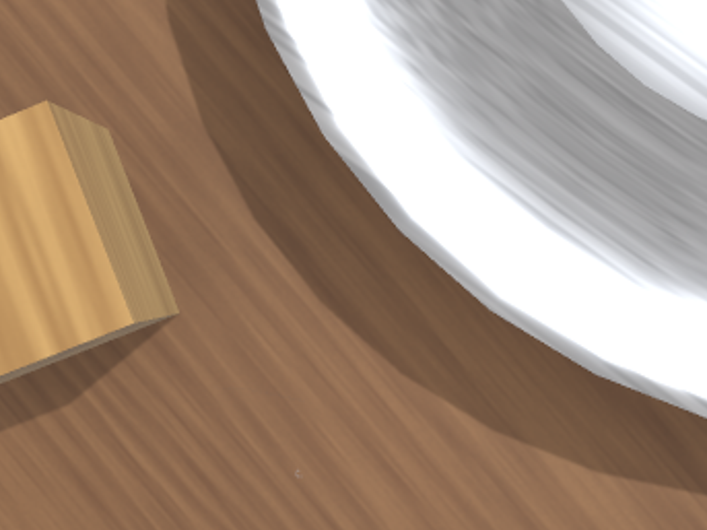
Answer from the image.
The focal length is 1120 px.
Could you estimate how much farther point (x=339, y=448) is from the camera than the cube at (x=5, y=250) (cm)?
approximately 2.7 centimeters

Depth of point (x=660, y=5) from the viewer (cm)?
approximately 15.2 centimeters

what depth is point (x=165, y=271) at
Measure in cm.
approximately 15.9 centimeters

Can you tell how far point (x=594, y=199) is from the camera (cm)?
approximately 14.4 centimeters

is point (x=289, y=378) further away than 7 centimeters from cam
yes

